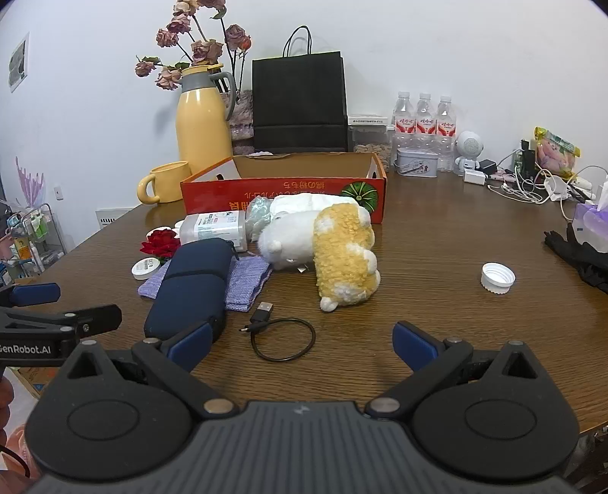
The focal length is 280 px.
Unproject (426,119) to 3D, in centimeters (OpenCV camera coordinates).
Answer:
(33.9, -37.2, 66.7)

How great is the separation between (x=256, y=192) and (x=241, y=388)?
0.299 meters

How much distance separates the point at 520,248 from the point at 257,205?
0.381 m

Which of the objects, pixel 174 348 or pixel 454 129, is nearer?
pixel 174 348

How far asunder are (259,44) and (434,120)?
1.861ft

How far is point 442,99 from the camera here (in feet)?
2.102

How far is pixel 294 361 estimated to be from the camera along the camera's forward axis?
0.204m

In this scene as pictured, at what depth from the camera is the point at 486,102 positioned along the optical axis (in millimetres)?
623

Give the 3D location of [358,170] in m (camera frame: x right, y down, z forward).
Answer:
(0.120, -0.180, 0.586)

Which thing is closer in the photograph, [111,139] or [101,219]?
[111,139]

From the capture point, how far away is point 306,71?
2.039 ft

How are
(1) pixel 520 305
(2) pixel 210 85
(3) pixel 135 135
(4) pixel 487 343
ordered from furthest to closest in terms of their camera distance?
(3) pixel 135 135 > (2) pixel 210 85 > (1) pixel 520 305 > (4) pixel 487 343

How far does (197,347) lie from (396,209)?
423 millimetres

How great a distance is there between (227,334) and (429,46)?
2.836 ft

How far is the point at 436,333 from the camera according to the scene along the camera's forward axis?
0.216 meters

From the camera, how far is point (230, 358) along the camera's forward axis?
0.208 meters

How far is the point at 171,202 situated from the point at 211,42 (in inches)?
16.70

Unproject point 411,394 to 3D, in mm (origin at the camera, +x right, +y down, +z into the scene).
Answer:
(27, 35, 60)

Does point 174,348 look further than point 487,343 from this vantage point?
No

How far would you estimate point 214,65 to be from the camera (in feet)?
1.795

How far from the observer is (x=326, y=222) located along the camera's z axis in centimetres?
26.6

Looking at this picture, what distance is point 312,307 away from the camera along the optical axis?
259mm

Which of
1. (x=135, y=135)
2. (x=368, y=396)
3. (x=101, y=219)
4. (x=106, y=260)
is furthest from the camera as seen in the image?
(x=101, y=219)
